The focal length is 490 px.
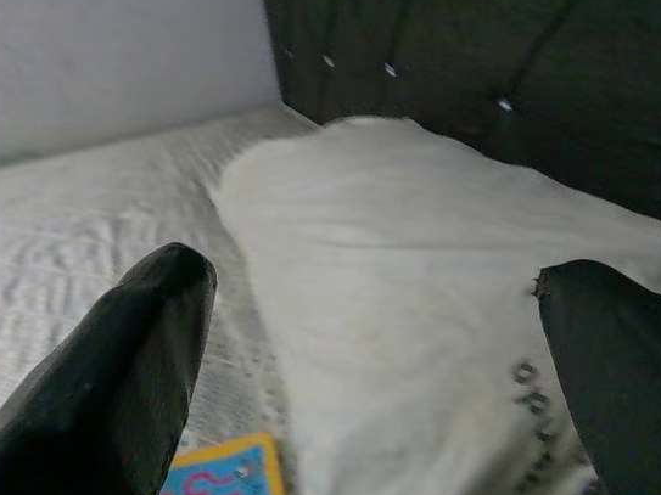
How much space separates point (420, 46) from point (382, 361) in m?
0.550

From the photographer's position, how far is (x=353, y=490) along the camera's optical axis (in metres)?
0.292

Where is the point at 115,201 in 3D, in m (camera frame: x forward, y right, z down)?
(0.964, -0.419, -0.089)

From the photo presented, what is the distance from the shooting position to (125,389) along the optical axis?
63 millimetres

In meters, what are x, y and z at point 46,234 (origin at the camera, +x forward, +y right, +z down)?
(0.867, -0.495, -0.023)

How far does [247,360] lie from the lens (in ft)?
1.717

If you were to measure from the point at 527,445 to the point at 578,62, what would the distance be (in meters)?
0.376

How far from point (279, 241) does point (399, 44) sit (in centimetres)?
45.4

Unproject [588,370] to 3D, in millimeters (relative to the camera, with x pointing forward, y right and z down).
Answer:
(85, 45, 21)

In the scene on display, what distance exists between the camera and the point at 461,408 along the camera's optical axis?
296 mm

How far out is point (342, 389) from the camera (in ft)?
1.063

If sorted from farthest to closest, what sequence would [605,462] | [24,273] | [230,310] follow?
[24,273] → [230,310] → [605,462]

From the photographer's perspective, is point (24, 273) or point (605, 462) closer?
point (605, 462)

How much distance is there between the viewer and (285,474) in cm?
39.6

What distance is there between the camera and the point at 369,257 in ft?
1.257

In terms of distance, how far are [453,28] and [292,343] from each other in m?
0.482

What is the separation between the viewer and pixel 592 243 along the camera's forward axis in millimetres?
343

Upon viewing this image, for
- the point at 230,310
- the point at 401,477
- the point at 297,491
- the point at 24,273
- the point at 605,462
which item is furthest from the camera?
the point at 24,273

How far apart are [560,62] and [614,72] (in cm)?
6.5

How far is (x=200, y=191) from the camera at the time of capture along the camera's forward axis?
951 millimetres

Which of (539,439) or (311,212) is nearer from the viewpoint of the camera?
(539,439)

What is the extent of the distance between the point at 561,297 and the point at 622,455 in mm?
30

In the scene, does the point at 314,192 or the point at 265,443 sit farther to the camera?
the point at 314,192
